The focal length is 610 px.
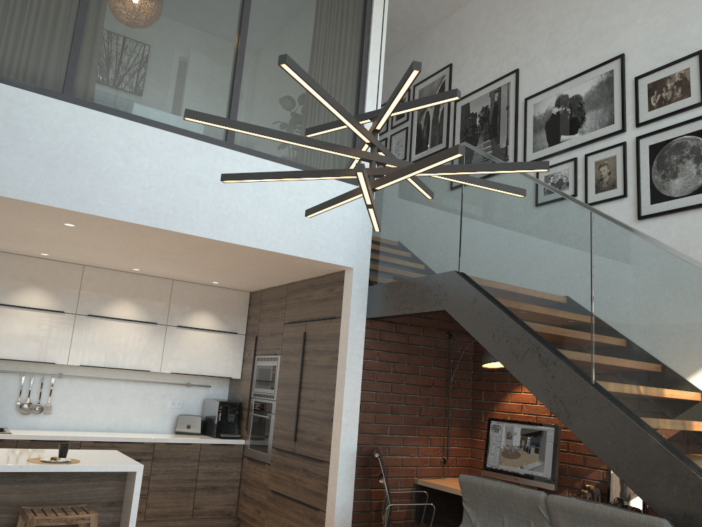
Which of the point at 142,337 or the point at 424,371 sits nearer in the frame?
the point at 424,371

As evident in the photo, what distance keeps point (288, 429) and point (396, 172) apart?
407cm

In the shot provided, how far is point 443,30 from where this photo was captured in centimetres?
684

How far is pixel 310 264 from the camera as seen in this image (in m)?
4.98

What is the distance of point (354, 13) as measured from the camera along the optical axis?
17.7 ft

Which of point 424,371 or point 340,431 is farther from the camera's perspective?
point 424,371

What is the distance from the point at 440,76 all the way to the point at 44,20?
4086mm

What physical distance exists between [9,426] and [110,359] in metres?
1.03

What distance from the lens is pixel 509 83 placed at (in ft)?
18.9

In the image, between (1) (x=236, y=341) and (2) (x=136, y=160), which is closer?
(2) (x=136, y=160)

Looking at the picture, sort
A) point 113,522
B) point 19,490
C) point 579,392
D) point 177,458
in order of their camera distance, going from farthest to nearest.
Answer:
point 177,458 > point 113,522 > point 19,490 > point 579,392

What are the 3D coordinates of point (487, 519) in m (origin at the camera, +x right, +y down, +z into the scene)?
(0.77, 1.44, 3.42)

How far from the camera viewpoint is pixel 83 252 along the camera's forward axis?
5.23 meters

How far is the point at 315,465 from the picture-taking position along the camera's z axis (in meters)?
4.94

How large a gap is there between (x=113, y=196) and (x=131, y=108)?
0.66 m

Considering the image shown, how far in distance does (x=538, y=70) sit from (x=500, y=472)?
3503 mm

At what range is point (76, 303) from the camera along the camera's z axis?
5.73m

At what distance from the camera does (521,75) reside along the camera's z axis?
18.6 ft

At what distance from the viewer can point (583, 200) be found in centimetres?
483

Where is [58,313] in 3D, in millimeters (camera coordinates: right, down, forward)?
(-2711, 461, 5638)

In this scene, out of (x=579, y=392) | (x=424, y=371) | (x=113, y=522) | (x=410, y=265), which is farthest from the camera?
(x=424, y=371)

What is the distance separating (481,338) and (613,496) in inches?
59.7

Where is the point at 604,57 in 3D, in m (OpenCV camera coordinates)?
(2.05, -1.65, 4.90)
